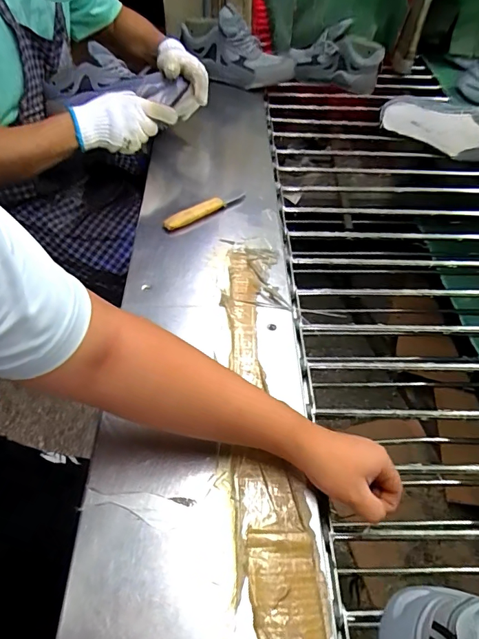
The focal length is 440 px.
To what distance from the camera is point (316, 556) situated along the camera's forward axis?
0.418 meters

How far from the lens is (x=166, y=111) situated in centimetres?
77.6

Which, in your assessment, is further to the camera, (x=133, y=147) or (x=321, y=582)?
(x=133, y=147)

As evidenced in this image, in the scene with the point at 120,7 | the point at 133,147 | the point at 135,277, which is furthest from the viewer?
the point at 120,7

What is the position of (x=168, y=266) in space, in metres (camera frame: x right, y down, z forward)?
(-0.108, -0.080, 0.671)

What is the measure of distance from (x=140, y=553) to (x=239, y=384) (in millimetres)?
184

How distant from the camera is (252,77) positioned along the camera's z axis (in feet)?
3.366

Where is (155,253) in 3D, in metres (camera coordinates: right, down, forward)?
(-0.132, -0.103, 0.690)

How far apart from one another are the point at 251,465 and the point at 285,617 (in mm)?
139

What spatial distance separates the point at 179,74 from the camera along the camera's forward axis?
813 mm

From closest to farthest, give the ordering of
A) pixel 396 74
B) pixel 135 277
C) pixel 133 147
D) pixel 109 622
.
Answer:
pixel 109 622
pixel 135 277
pixel 133 147
pixel 396 74

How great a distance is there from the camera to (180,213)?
2.344ft

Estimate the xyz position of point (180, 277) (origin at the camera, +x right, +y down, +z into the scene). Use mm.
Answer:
(-87, -62, 652)

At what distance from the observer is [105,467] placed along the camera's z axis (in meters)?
0.471

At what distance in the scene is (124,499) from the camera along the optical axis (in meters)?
0.447

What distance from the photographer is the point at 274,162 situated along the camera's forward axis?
3.031 feet

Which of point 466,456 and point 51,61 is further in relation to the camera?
point 466,456

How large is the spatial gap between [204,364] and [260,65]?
0.843 m

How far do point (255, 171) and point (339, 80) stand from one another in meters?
0.432

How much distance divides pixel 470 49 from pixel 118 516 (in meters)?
1.462

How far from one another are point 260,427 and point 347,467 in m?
0.092

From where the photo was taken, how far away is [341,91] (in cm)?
112.3

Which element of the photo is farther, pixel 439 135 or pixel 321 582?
pixel 439 135
